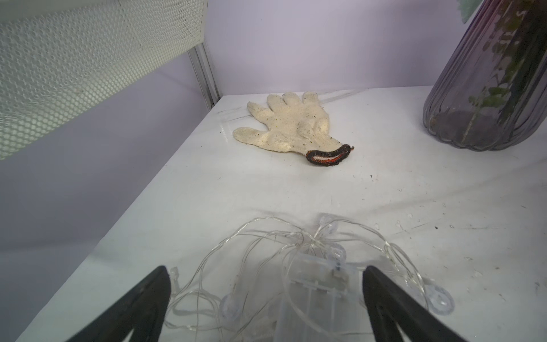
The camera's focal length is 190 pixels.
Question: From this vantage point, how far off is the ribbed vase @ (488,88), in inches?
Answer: It's 7.5 inches away.

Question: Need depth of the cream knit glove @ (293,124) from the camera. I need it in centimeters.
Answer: Roughly 31.4 centimeters.

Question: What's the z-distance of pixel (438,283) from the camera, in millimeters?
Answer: Roughly 143 millimeters from the viewpoint.

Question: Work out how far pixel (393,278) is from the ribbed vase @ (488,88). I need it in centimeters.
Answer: approx 20.0 centimeters

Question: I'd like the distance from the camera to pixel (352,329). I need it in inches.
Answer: Close to 5.2 inches.

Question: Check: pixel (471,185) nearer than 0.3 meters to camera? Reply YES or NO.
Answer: YES.

